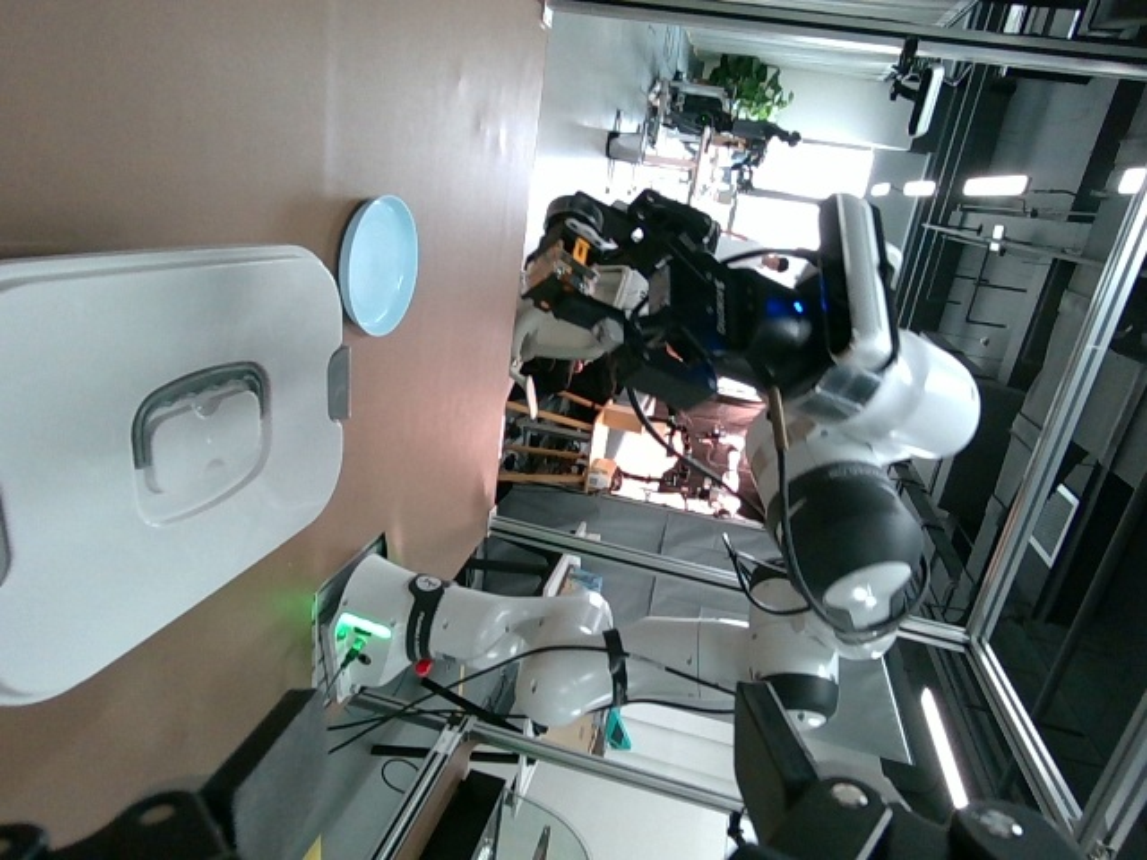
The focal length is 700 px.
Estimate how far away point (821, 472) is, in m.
0.508
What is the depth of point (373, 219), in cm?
88.6
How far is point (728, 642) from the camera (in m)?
0.836
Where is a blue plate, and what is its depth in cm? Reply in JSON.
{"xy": [380, 242], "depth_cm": 92.0}
